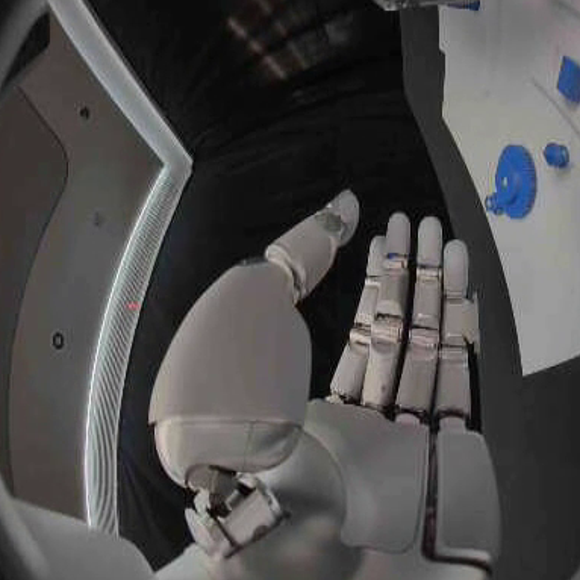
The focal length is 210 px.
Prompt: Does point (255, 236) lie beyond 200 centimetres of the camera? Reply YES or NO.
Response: NO

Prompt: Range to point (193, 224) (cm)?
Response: 127.5 centimetres

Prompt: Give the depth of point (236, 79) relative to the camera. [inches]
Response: 40.2 inches

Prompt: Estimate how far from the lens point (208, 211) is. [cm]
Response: 123.0 centimetres

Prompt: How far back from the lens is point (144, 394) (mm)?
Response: 1122 millimetres

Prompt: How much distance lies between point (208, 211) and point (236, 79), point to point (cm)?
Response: 70.3 centimetres

